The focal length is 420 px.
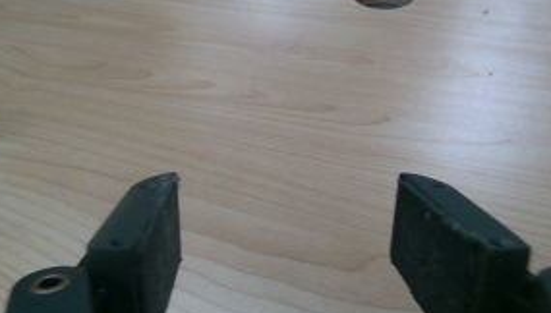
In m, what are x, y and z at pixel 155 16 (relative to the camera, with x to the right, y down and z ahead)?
(-0.105, -0.122, 0.369)

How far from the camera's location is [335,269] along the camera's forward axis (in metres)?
0.18

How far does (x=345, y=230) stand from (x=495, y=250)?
5.15 inches

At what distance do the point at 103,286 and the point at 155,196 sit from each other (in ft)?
0.08

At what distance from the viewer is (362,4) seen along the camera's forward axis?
36.3cm

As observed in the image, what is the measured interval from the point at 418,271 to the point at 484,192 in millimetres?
143

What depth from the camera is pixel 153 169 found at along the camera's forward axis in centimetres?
23.3

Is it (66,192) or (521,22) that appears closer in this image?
(66,192)

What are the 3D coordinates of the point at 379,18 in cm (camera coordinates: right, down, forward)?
(8.2, -10.9, 34.4)

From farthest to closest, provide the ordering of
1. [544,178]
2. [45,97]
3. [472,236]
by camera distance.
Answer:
1. [45,97]
2. [544,178]
3. [472,236]

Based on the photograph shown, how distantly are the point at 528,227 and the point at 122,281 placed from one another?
7.52 inches

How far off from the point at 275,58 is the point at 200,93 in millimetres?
64

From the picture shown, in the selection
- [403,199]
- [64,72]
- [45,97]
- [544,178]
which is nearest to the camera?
[403,199]

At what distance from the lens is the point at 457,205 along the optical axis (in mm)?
84

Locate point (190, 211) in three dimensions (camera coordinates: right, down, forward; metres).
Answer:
(-0.043, 0.028, 0.210)

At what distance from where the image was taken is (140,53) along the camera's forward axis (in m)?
0.33

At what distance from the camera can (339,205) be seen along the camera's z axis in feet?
0.69

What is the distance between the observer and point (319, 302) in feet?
0.56

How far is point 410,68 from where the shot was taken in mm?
292

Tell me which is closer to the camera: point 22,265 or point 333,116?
point 22,265

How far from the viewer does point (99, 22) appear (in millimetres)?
367

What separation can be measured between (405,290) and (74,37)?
32.4 cm

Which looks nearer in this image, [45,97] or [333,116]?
[333,116]
